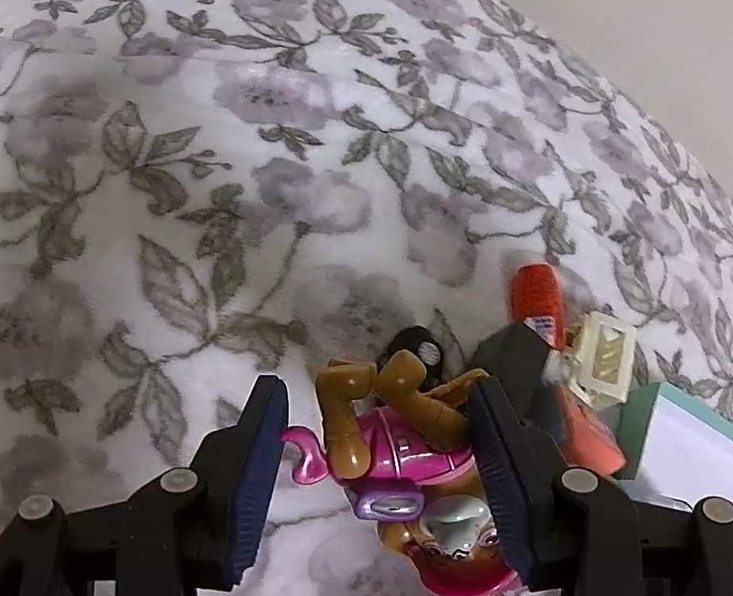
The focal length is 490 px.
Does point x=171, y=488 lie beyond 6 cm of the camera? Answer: Yes
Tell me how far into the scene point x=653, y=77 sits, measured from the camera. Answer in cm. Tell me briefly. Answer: From the viewpoint of this photo, point x=653, y=77 is 41.1 cm away.
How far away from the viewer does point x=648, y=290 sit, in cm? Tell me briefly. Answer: Point x=648, y=290 has a depth from the camera of 32.4 cm.
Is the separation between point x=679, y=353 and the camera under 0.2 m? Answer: No
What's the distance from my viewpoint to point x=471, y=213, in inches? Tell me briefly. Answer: The camera is separated from point x=471, y=213 by 11.5 in.
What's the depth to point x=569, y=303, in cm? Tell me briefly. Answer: The camera sees point x=569, y=303 at a depth of 29.5 cm.
